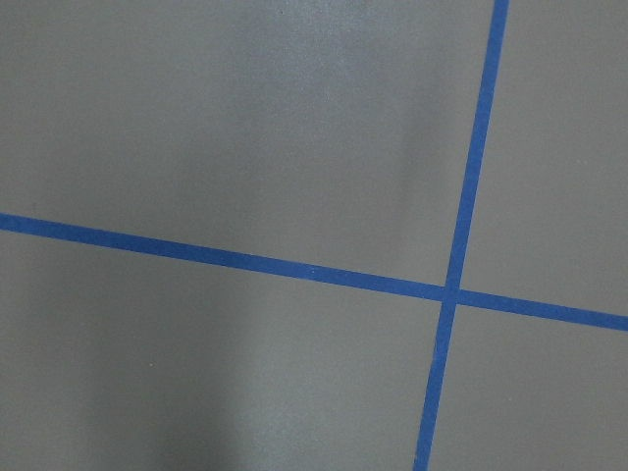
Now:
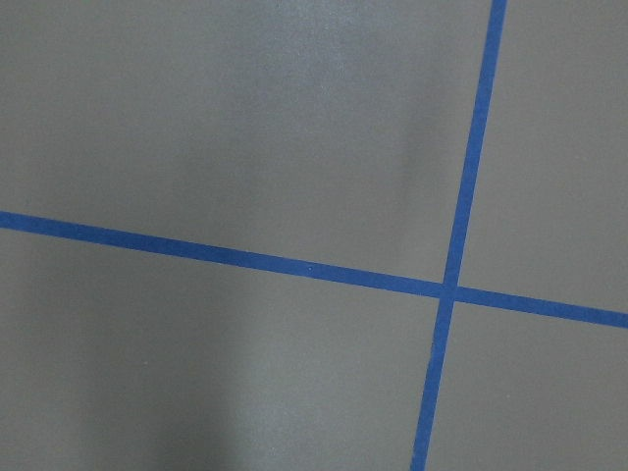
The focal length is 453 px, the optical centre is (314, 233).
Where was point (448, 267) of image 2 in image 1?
[450, 270]
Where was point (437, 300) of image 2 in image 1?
[439, 303]
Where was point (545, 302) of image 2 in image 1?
[546, 305]
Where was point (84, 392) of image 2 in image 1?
[89, 394]
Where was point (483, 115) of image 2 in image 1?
[484, 119]
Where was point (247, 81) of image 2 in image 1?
[251, 86]
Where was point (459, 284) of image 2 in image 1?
[461, 287]
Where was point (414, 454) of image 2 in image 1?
[416, 456]
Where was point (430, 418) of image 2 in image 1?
[432, 420]
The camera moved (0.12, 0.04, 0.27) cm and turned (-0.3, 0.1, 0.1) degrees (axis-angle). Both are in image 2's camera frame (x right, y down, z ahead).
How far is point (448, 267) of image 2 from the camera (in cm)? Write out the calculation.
Match in image 1: (450, 270)
Lens distortion: small
With the camera's turn undone = (450, 270) rotated by (0.3, -0.1, -0.1) degrees = (449, 267)
Disparity in x = 449 - 448 = 1 px, too small to triangulate
Depth ≈ 29.6 cm
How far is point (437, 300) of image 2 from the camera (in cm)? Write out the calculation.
Match in image 1: (439, 303)
Lens distortion: small
With the camera's turn undone = (439, 303) rotated by (0.3, -0.1, -0.1) degrees = (438, 300)
Disparity in x = 438 - 437 = 1 px, too small to triangulate
Depth ≈ 29.7 cm
